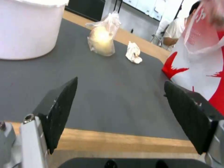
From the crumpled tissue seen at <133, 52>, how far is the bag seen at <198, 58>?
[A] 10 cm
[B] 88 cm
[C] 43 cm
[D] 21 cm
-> D
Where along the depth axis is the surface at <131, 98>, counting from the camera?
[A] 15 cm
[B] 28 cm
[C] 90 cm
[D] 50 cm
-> B
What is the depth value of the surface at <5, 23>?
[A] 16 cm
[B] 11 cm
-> A
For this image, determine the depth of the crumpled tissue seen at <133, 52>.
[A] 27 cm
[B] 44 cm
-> B
